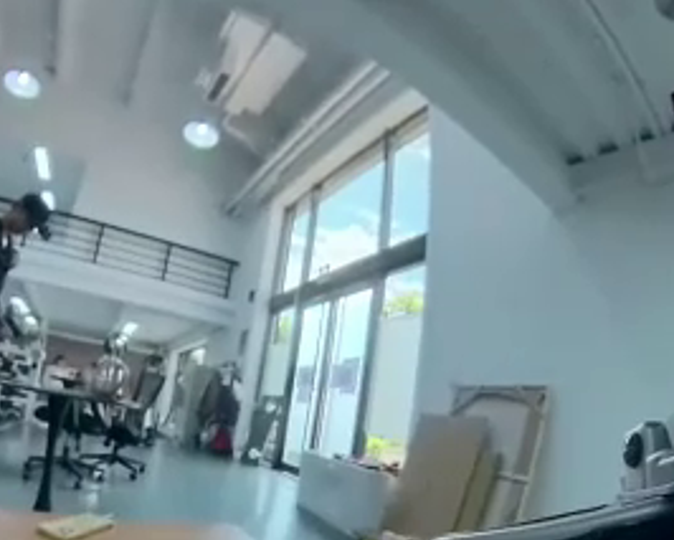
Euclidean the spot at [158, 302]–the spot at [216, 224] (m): 1.62
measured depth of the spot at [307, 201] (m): 5.90
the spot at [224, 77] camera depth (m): 4.67
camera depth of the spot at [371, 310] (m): 4.12
